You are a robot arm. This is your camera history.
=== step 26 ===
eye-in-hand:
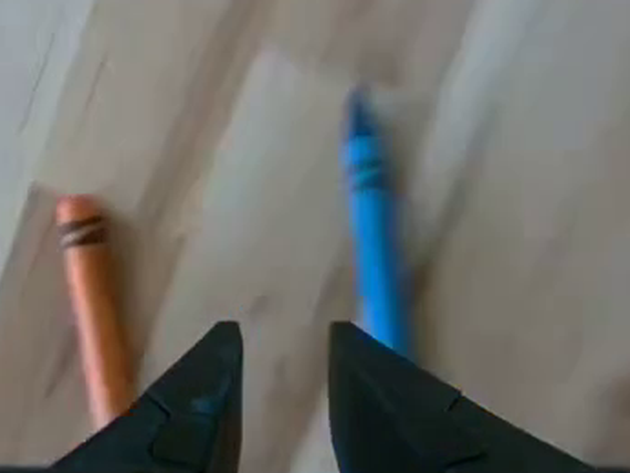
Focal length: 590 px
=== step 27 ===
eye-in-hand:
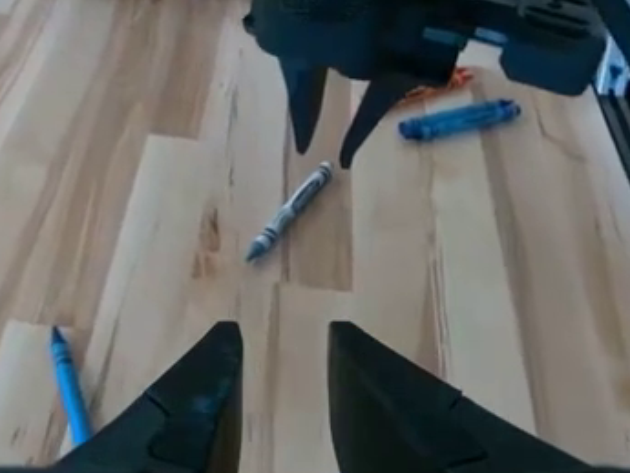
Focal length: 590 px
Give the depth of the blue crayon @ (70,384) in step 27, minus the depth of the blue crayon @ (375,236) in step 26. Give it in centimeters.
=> 13.1 cm
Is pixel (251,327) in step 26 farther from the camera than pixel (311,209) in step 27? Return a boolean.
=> false
